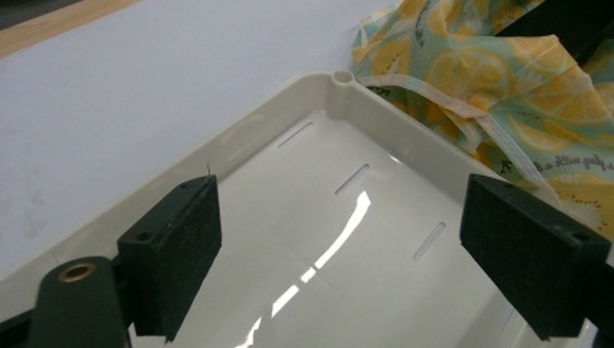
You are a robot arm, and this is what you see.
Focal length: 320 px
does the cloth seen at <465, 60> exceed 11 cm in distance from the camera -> yes
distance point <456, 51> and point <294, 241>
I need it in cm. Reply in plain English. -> 13.8 cm or so.
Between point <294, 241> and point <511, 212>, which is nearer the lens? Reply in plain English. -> Point <511, 212>, it seems.
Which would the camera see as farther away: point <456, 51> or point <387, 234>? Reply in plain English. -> I think point <387, 234>.
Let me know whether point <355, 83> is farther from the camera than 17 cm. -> yes
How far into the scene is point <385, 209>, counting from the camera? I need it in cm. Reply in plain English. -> Roughly 20.8 cm.
